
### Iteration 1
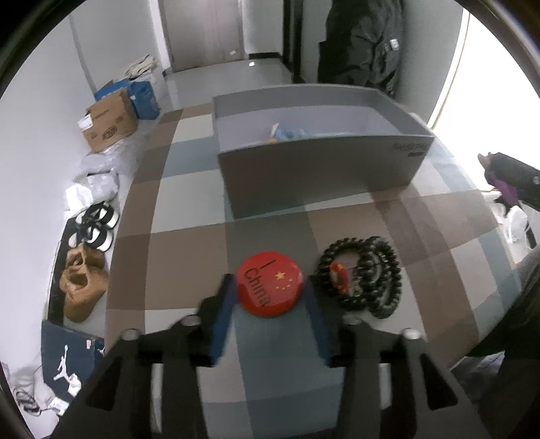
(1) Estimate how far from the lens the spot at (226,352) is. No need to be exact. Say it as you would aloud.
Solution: Eleven centimetres
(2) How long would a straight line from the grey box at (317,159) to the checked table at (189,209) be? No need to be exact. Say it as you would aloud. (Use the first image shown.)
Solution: Eleven centimetres

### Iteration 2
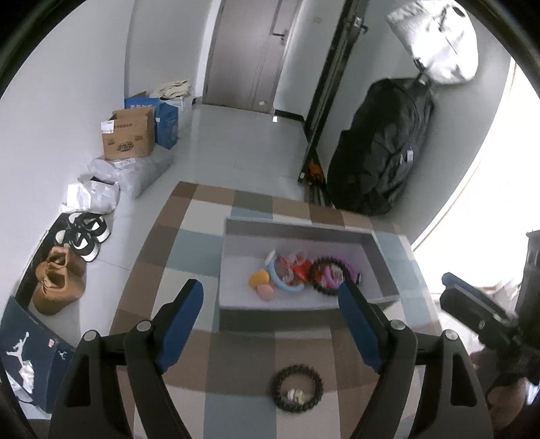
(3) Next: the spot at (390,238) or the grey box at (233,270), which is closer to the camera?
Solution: The grey box at (233,270)
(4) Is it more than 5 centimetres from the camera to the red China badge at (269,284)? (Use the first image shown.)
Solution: Yep
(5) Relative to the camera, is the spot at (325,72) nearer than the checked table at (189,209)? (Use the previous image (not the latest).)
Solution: Nope
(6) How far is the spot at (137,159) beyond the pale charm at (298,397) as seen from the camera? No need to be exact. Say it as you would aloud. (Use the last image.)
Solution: Sixty-nine centimetres
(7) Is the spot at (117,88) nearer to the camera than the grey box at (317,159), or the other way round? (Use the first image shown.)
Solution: The grey box at (317,159)
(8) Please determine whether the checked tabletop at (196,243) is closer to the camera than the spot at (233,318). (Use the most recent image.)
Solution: Nope
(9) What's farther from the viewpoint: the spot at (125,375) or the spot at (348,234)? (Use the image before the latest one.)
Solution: The spot at (348,234)
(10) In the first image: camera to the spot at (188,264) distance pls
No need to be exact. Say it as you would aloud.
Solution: Fourteen centimetres
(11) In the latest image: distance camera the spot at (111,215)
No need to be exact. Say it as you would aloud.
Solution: Seventy-four centimetres
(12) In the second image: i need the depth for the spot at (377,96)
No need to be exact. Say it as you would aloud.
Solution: Forty-three centimetres
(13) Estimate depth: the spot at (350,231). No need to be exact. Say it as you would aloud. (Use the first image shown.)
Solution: Fifteen centimetres
